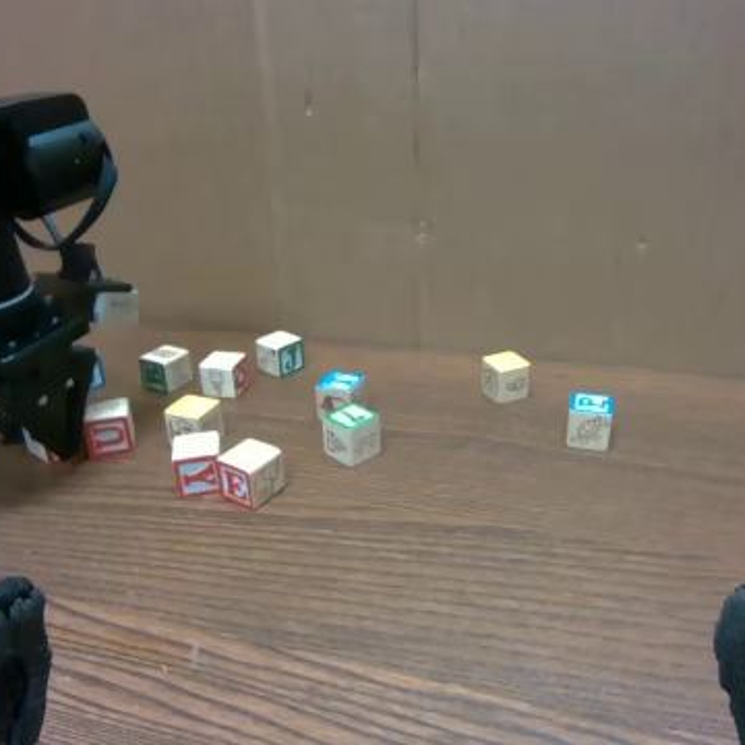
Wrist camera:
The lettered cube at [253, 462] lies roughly 340 mm from the fingertips.
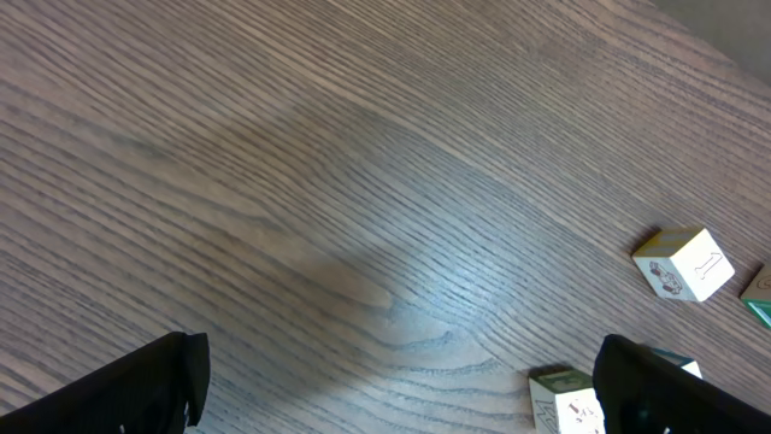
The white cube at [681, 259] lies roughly 199 mm from the fingertips.
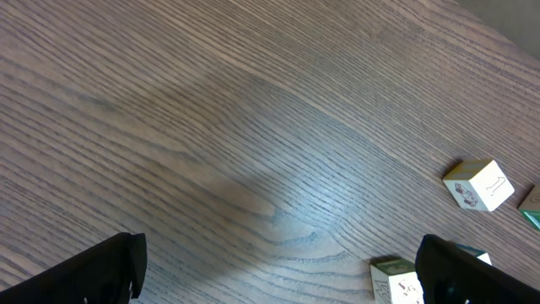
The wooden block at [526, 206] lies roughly 274 mm from the fingertips.
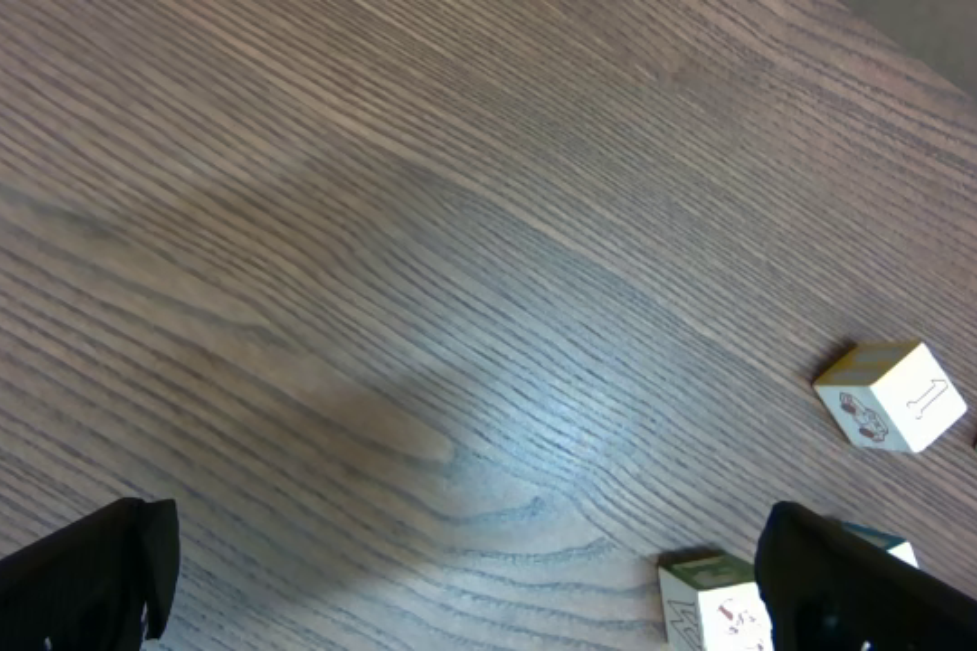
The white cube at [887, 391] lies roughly 199 mm from the fingertips.
